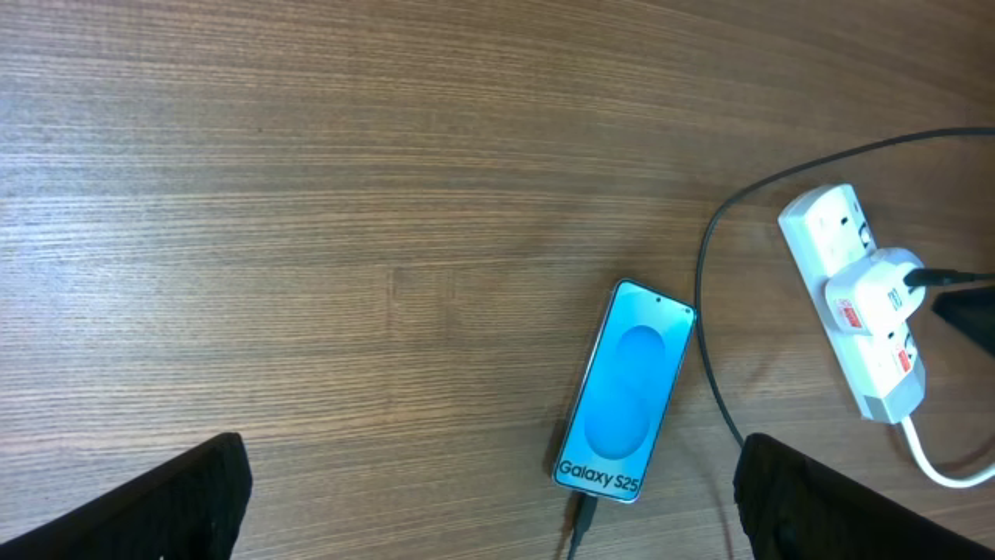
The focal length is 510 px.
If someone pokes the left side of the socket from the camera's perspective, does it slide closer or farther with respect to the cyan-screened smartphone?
farther

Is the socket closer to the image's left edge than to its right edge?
no

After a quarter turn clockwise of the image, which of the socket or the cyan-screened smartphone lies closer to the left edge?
the cyan-screened smartphone

